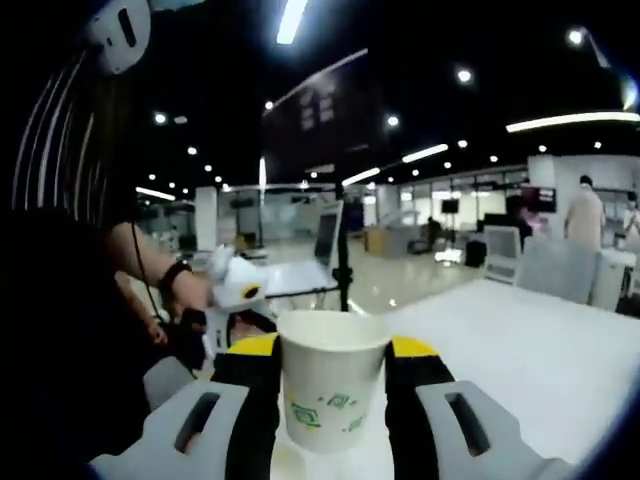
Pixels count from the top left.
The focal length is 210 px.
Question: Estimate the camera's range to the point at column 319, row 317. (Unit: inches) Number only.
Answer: 4.4

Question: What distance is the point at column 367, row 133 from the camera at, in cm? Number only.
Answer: 49.8

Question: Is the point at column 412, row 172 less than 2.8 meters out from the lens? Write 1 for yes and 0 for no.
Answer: 0

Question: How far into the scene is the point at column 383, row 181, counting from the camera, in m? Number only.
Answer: 6.211

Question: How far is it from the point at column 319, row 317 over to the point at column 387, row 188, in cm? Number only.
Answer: 653.9

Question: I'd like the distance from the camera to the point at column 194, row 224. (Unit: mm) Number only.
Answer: 5352

